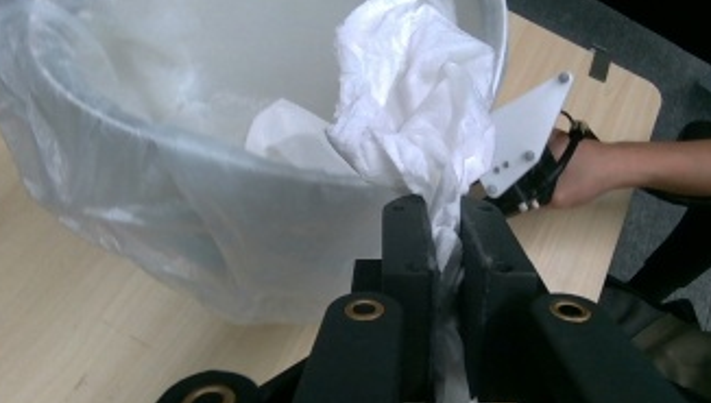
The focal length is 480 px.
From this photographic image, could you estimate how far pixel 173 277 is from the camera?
27.4cm

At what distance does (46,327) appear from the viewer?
384mm

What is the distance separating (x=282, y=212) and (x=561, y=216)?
35.6 cm

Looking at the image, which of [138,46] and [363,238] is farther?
[138,46]

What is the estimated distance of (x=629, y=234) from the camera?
46.70 inches

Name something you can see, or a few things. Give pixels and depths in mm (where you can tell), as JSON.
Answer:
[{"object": "wad", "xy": [413, 105], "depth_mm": 113}, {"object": "clear liner bag", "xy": [73, 149]}]

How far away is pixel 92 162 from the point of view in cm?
20.1

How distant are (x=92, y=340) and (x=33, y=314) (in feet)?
0.168

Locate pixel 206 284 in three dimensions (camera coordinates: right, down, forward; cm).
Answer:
(-8.3, 4.7, 27.5)

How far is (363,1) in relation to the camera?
0.979ft

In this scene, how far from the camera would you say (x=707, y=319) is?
1116 mm

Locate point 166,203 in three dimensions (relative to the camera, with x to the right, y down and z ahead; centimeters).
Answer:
(-8.0, 0.1, 20.9)

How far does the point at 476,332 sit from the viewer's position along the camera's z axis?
80 millimetres

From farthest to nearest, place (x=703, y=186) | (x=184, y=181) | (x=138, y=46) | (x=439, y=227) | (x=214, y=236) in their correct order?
(x=703, y=186) → (x=138, y=46) → (x=214, y=236) → (x=184, y=181) → (x=439, y=227)

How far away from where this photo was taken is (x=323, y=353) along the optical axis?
0.063 meters

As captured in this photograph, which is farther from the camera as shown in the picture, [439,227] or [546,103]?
[546,103]

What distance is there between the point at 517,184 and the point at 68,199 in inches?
10.07

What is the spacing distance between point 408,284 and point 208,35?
0.942 ft
